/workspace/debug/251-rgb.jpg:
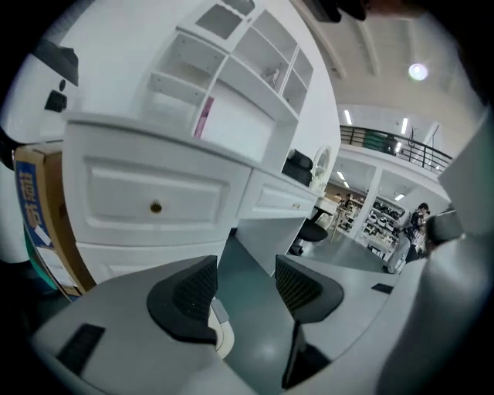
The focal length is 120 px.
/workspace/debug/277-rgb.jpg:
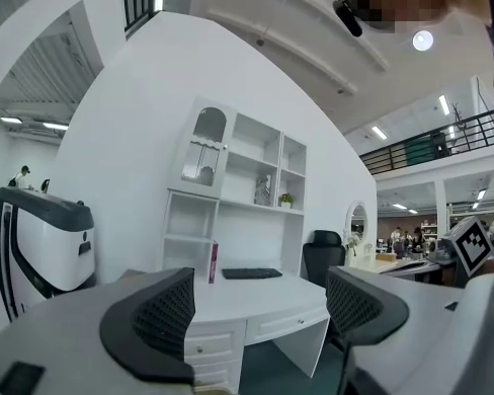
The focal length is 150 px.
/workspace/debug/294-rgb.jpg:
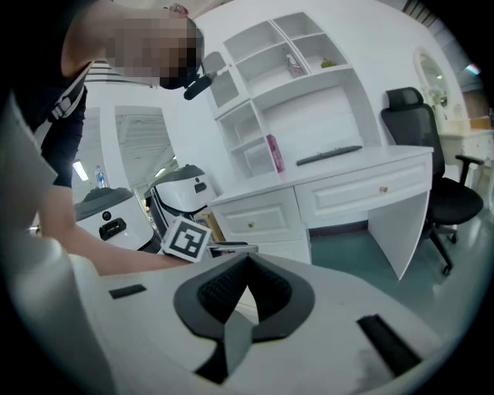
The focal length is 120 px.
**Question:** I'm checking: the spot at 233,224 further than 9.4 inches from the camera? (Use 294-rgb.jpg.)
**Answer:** Yes

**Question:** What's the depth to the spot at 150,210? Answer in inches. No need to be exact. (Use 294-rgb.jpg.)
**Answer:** Roughly 42 inches

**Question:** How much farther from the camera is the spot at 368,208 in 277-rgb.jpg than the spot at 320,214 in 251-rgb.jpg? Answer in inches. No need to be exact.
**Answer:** 32 inches

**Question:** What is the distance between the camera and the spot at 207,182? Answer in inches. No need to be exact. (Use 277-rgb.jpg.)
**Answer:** Roughly 37 inches

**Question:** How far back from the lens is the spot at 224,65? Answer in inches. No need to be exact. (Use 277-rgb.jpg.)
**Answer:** Roughly 58 inches

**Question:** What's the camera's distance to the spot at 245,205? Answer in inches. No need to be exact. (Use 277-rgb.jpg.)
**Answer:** Roughly 42 inches

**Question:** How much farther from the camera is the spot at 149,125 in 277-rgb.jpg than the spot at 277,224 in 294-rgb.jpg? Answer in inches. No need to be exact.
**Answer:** 27 inches

